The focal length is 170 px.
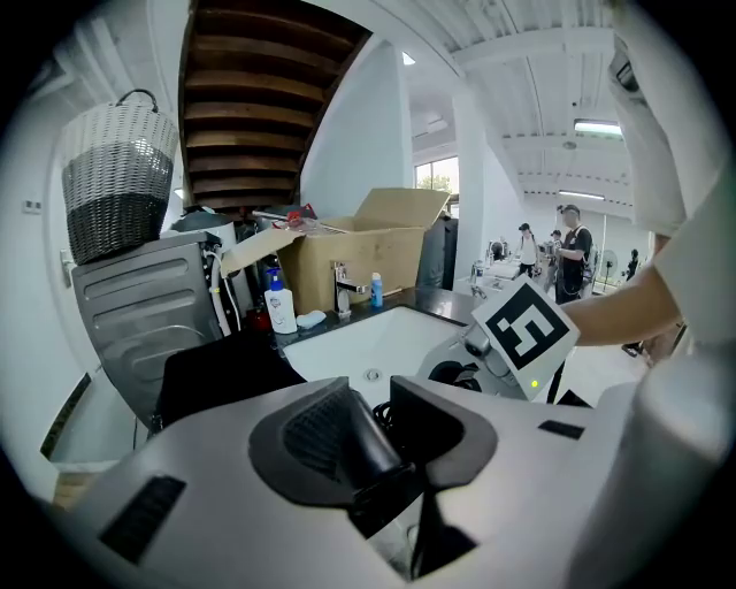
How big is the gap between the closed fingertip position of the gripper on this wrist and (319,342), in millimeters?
368

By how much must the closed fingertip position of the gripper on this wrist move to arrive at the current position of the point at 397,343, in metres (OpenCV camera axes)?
(0.083, 0.105, 0.431)

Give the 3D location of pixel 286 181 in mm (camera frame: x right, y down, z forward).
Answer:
(-990, -1369, 1779)

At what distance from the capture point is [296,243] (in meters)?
0.53

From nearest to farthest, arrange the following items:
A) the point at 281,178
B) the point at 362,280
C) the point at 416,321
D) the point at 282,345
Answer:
the point at 282,345, the point at 416,321, the point at 362,280, the point at 281,178

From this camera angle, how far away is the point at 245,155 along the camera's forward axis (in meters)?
1.26

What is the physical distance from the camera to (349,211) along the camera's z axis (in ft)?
4.49

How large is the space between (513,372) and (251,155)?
7.576 ft

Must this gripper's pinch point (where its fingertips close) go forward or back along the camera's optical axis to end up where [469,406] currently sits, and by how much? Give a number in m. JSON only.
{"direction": "back", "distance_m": 0.055}

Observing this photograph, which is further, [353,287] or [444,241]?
[444,241]

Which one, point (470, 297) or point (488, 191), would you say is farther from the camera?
point (488, 191)

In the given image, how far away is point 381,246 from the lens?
62.3cm

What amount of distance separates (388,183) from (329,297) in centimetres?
88.9

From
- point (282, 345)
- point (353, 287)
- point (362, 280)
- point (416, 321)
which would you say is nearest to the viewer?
point (282, 345)

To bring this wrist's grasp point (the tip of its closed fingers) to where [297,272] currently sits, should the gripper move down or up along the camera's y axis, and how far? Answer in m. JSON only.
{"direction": "up", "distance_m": 0.131}

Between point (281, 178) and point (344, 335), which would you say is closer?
point (344, 335)

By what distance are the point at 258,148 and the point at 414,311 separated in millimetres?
2042

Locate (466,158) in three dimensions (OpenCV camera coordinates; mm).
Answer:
(905, -1262, 1245)

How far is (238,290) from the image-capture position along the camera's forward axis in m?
1.11

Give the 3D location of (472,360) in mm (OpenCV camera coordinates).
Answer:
(110, 71, 163)

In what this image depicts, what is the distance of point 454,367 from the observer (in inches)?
6.84

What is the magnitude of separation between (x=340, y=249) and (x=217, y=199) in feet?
6.96

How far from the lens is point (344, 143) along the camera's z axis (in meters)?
1.19

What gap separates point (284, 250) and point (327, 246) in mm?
262

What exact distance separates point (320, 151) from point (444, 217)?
1419 mm

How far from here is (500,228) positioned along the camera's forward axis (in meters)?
3.69

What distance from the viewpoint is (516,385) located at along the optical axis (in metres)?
0.12
